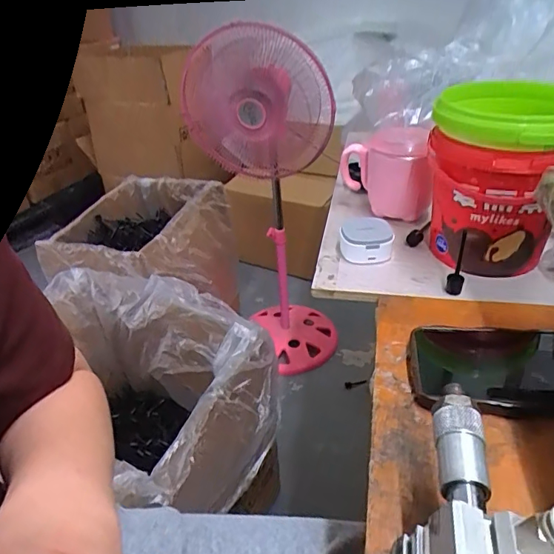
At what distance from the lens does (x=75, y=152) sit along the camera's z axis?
230.7 centimetres

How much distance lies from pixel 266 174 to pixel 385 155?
648 mm

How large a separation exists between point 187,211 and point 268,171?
0.251 meters

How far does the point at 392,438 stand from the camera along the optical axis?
0.313 m

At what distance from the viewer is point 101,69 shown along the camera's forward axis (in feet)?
5.307

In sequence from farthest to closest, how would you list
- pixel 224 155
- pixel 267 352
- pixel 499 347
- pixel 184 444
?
pixel 224 155
pixel 267 352
pixel 184 444
pixel 499 347

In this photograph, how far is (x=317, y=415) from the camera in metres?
1.252

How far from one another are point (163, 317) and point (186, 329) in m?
0.045

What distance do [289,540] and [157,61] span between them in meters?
1.604

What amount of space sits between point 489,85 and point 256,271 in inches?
54.10

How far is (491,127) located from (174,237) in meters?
0.902

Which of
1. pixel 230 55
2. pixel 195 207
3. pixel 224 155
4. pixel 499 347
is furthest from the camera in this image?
pixel 195 207

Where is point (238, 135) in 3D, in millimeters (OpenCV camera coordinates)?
(-88, -320, 1087)

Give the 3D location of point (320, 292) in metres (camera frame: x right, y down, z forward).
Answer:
(0.043, 0.016, 0.474)

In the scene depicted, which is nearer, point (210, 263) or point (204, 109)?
point (204, 109)

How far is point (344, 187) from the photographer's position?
637 mm

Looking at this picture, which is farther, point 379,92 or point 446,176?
point 379,92

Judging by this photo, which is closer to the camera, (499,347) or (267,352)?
(499,347)

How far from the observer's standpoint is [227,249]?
136.2 centimetres

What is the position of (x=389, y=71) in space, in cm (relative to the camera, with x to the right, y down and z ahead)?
(15.7, -28.6, 66.8)

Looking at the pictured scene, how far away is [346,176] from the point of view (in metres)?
0.599

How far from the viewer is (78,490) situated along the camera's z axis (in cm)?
20.8

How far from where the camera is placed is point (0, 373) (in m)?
0.260
